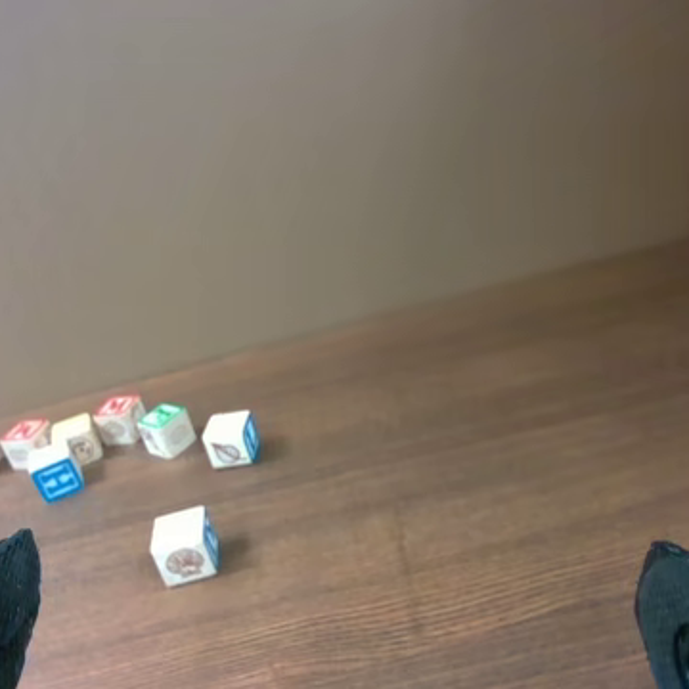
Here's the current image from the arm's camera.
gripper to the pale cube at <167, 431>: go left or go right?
Left.
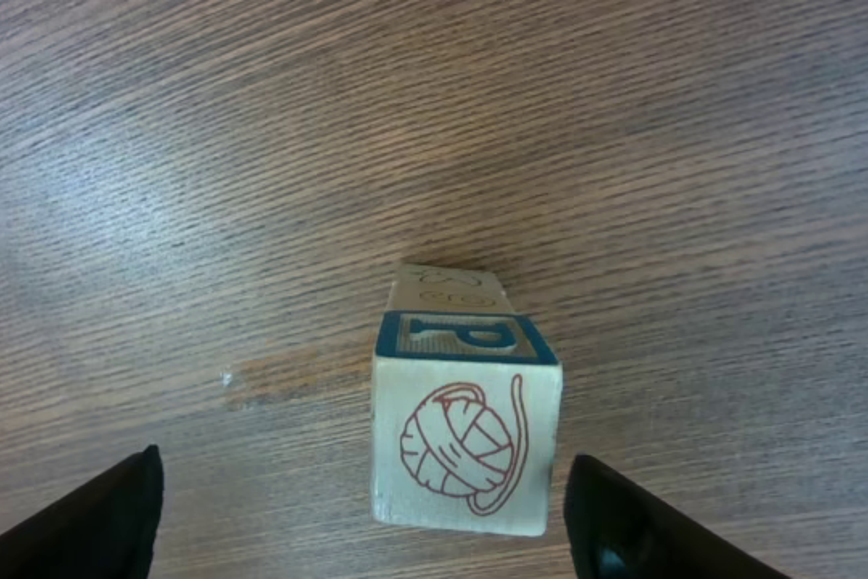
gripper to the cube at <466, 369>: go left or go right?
Right.
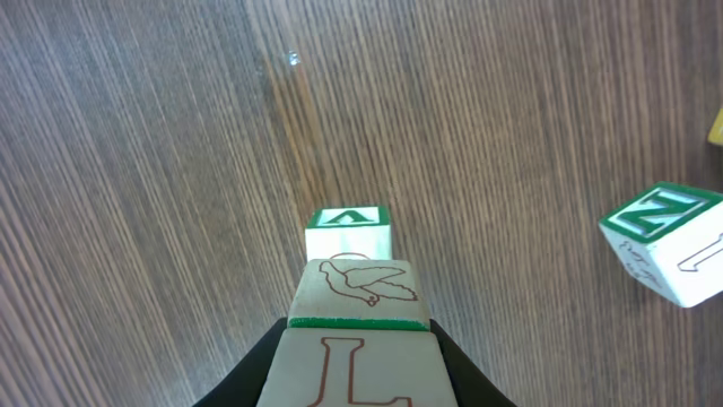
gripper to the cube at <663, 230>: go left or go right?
Right.
